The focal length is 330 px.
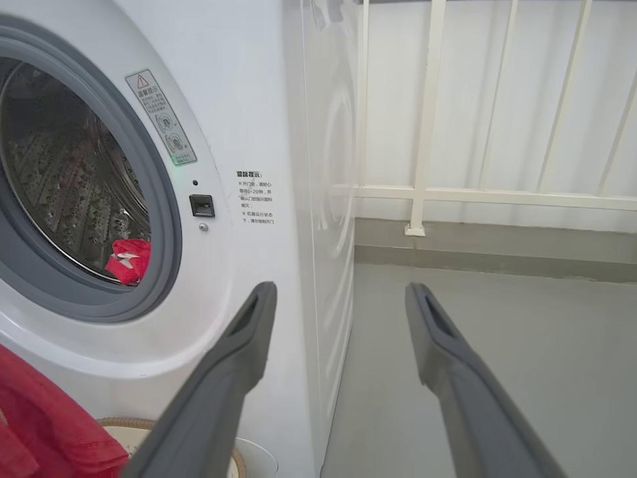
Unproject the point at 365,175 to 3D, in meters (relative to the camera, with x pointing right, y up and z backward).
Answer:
(0.172, 0.237, -1.232)

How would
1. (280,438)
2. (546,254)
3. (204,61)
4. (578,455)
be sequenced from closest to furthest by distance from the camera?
(204,61) < (280,438) < (578,455) < (546,254)

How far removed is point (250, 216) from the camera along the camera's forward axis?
29.0cm

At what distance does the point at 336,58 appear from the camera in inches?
15.65

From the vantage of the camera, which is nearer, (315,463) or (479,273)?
(315,463)

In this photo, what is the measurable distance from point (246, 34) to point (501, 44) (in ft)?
3.603

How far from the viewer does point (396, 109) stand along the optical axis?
1.131 m

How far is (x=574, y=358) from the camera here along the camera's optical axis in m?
0.711

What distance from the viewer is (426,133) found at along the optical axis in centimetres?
107.2

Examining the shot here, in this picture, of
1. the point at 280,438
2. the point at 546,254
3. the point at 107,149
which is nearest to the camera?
the point at 280,438

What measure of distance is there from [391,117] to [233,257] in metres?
0.993

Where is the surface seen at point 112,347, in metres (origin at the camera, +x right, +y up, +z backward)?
(-0.280, -0.147, -0.435)

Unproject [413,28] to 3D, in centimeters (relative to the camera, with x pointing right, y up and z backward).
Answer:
(29.5, 65.6, -104.0)

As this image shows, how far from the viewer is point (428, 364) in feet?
0.271

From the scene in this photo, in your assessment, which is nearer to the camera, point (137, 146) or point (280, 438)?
point (137, 146)

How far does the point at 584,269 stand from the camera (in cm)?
100.2

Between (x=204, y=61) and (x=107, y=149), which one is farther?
(x=107, y=149)

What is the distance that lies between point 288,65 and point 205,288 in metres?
0.236

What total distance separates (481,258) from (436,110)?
52.5cm

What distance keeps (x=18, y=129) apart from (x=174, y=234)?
1.387 feet

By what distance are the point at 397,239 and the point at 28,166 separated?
998 millimetres

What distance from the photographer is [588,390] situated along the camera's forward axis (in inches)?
24.72

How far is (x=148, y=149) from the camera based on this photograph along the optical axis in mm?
306
